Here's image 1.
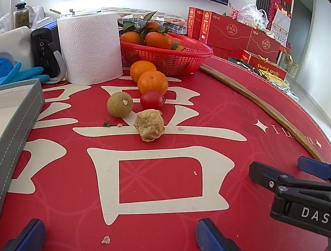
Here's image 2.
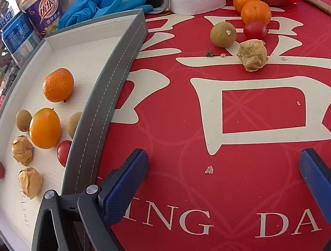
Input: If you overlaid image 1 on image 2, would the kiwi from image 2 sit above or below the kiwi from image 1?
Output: above
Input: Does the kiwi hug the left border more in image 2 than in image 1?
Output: no
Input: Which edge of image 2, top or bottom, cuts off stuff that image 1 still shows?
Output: top
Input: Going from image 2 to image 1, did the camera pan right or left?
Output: right
